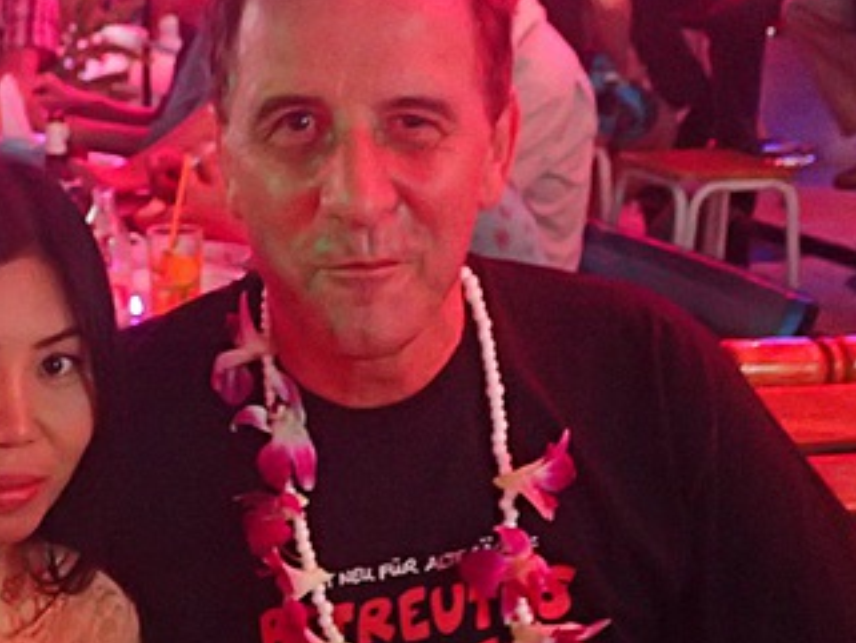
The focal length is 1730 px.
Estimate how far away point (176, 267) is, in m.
2.171
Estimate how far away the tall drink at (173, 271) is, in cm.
220.6
